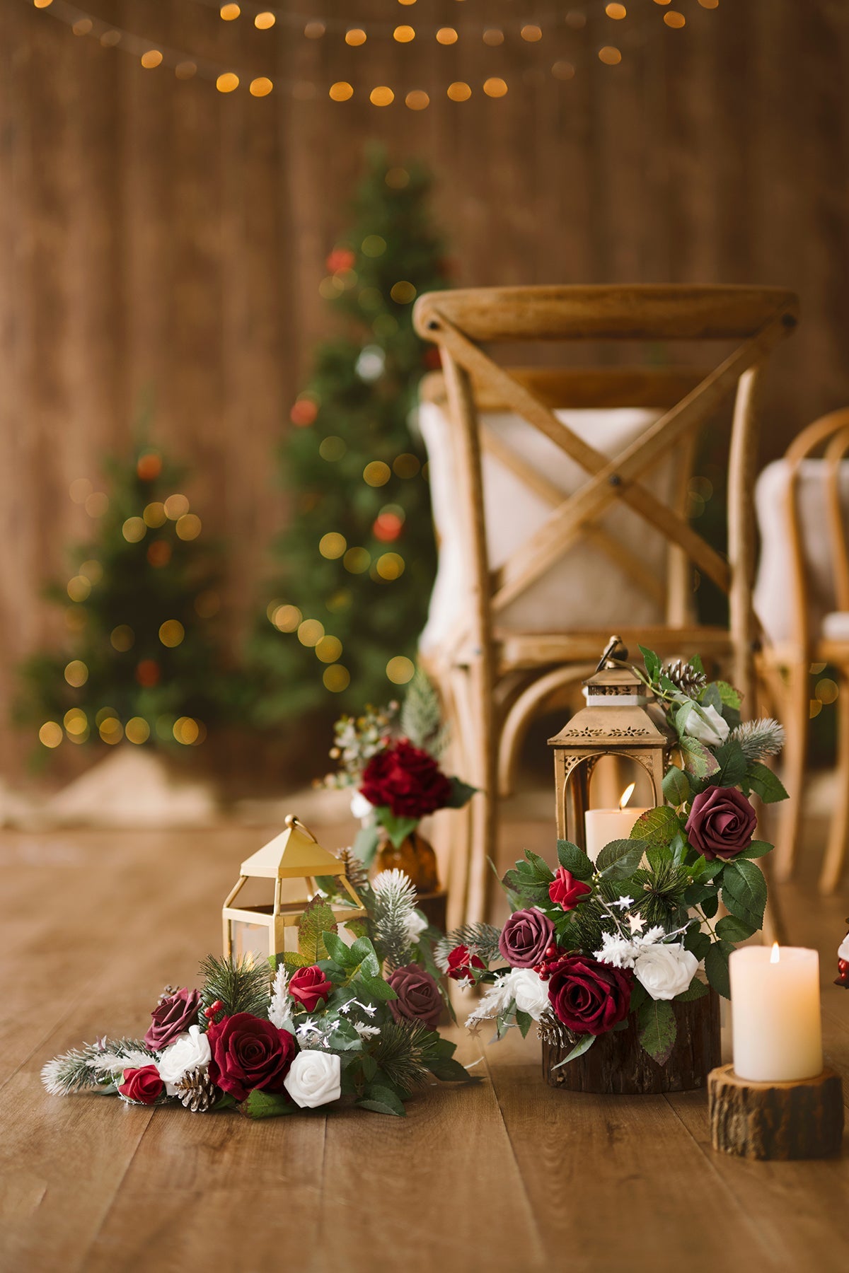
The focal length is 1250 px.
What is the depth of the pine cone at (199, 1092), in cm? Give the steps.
Edge pixels: (187, 1071), (205, 1111)
Real size ≈ 4.1 cm
Size in the image = √((205 - 187)² + (1111 - 1071)²) = 44 px
Depth = focal length × real size / size in the image = 1250 × 4.1 / 44 = 116.5 cm
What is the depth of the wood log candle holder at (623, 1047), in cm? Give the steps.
Edge pixels: (546, 1081), (720, 1028)
Real size ≈ 17.6 cm
Size in the image = √((720 - 546)² + (1081 - 1028)²) = 182 px
Depth = focal length × real size / size in the image = 1250 × 17.6 / 182 = 120.9 cm
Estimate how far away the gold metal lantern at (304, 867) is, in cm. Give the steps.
Edge pixels: (223, 952), (353, 888)
Real size ≈ 15.0 cm
Size in the image = √((353 - 223)² + (952 - 888)²) = 145 px
Depth = focal length × real size / size in the image = 1250 × 15.0 / 145 = 129.3 cm
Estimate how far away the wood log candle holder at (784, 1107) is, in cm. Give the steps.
Edge pixels: (709, 1112), (843, 1112)
Real size ≈ 10.8 cm
Size in the image = 843 - 709 = 134 px
Depth = focal length × real size / size in the image = 1250 × 10.8 / 134 = 100.7 cm
